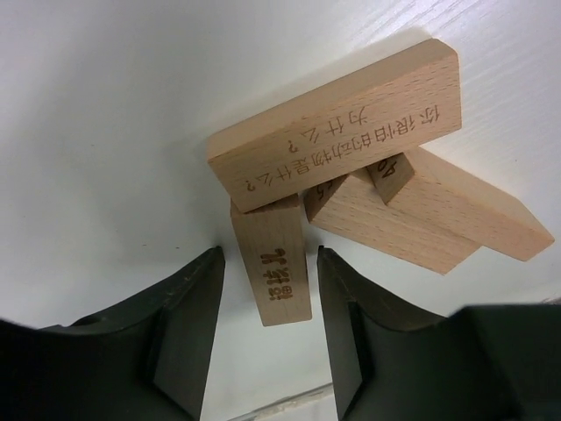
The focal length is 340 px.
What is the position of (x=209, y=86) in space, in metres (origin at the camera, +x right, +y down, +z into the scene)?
(-0.022, -0.037, 0.101)

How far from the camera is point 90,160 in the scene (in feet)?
0.369

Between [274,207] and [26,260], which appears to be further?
[26,260]

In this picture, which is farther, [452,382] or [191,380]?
[191,380]

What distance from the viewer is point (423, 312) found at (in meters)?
0.077

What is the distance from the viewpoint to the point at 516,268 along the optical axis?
180 millimetres

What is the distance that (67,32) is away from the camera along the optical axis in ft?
0.288

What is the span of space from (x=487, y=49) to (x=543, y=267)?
0.135 m

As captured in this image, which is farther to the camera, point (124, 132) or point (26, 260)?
point (26, 260)

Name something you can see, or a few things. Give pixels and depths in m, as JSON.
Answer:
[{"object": "crosswise plank", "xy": [337, 122], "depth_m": 0.098}]

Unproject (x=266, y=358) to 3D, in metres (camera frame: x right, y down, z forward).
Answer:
(-0.011, 0.093, 0.217)

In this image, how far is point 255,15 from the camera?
0.090m

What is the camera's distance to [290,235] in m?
0.126

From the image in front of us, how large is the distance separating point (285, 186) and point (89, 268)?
97mm

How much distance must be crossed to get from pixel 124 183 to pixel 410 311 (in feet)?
0.329

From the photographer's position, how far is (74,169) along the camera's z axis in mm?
114

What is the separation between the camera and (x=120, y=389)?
2.39 inches

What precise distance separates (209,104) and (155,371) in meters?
0.074
